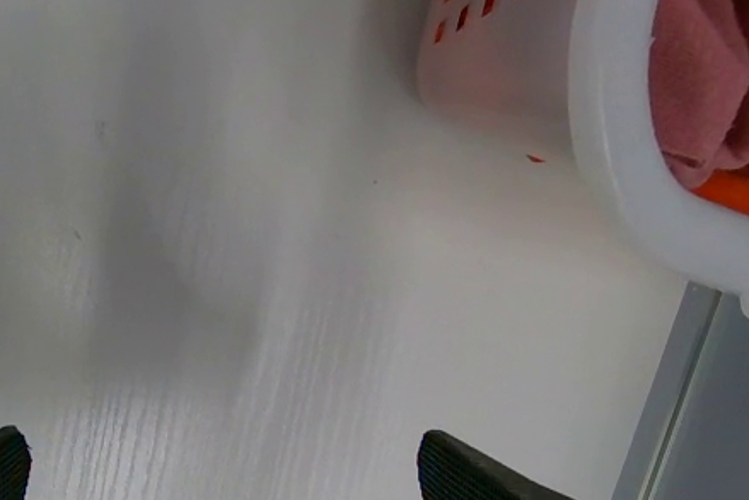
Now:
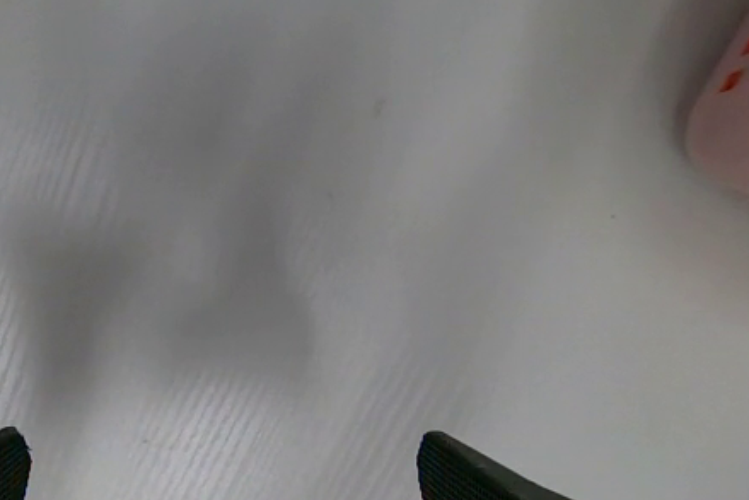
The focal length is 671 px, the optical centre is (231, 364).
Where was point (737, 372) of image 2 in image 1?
[532, 296]
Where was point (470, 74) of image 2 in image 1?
[187, 73]
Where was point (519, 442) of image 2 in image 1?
[348, 421]
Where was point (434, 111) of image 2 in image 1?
[161, 120]
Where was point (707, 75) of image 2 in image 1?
[424, 23]
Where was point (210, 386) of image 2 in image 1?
hidden
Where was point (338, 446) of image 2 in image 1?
[168, 480]
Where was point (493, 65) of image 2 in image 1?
[209, 59]
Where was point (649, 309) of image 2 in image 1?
[435, 260]
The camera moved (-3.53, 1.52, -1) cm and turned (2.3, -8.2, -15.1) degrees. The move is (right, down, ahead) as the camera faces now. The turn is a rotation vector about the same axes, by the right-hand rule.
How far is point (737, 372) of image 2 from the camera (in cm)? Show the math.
In image 1: (532, 296)
Lens distortion: too large to triangulate
Estimated depth ≈ 23.2 cm
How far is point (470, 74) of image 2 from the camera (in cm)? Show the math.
In image 1: (187, 73)
Lens distortion: small
Corrected for the turn = (187, 73) rotated by (-2.3, 8.2, 15.1) degrees = (355, 113)
Disparity in x = 355 - 470 = -115 px
Pixels from centre = 355 - 231 = 124 px
Depth = (focal length × move right - pixels from centre × move ahead) / disparity = (671 × (-3.53) - 124 × (-1)) / (-115) = (-2368.63 - (-124)) / (-115) = -2244.63 / (-115) = 19.5 cm
